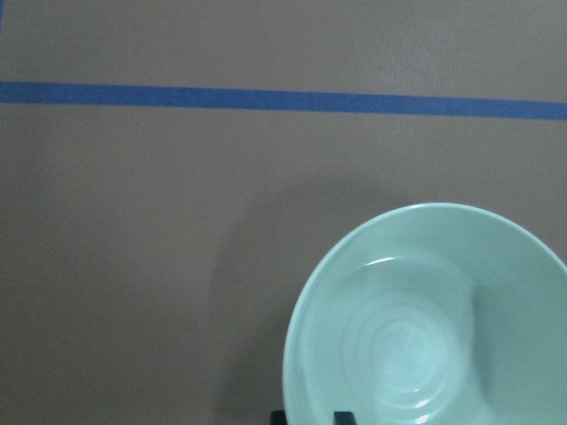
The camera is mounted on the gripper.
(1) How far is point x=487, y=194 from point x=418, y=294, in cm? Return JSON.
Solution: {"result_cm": 6.3}
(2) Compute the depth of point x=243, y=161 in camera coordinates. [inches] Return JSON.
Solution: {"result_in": 7.5}
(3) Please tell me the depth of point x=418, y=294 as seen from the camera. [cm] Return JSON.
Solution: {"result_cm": 19.0}
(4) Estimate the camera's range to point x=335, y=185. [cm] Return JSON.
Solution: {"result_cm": 19.5}
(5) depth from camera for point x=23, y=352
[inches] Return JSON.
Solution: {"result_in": 6.5}
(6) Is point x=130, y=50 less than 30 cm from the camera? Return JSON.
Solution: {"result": true}
